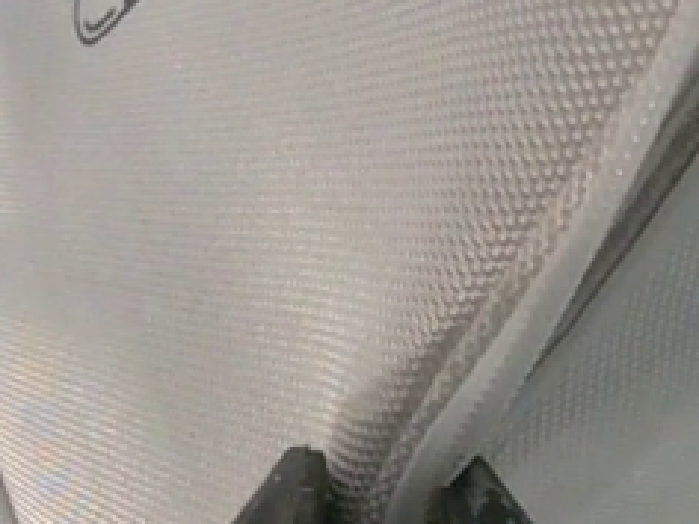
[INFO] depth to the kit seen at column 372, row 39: 156 millimeters
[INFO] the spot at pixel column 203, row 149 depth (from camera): 191 millimeters
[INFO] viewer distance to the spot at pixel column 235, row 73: 185 millimeters
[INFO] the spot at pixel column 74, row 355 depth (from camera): 221 millimeters
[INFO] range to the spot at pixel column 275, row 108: 174 millimeters
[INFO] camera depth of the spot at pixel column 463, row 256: 135 millimeters
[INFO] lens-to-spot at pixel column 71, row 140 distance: 232 millimeters
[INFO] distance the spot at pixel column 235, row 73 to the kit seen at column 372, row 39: 35 millimeters
